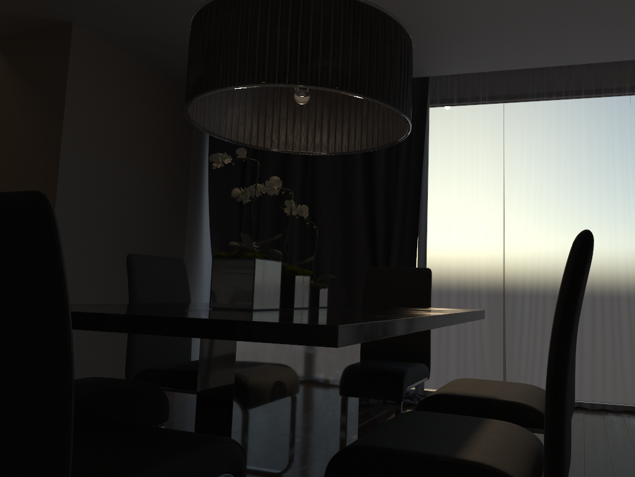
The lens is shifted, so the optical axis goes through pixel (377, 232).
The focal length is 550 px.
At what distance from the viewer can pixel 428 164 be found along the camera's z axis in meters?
4.65

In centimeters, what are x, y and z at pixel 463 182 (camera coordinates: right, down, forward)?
(71, -42, 453)

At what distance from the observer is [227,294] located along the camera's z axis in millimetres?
1581

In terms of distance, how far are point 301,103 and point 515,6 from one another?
1978mm

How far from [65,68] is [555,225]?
11.8ft

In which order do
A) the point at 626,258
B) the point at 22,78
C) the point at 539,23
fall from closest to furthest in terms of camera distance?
the point at 539,23 → the point at 22,78 → the point at 626,258

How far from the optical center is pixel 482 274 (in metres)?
4.38

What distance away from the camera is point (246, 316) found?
1221 mm

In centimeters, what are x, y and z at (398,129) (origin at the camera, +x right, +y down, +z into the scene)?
(8, -38, 201)

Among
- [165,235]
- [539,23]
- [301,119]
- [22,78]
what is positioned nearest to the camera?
[301,119]

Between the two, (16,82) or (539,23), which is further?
(16,82)

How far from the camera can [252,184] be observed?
4.82 m

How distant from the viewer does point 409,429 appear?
1343 mm

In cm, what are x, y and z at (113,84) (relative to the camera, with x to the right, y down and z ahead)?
(-187, -105, 385)

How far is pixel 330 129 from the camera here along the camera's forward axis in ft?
6.66

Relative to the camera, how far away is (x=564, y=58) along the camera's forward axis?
3836 millimetres

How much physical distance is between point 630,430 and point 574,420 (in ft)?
1.17

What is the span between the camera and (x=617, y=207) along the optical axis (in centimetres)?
421

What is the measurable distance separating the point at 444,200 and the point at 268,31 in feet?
10.2

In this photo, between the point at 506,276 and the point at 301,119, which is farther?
the point at 506,276

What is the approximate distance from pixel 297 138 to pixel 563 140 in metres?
2.87

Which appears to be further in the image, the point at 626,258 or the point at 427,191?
the point at 427,191

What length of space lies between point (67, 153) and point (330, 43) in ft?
8.54
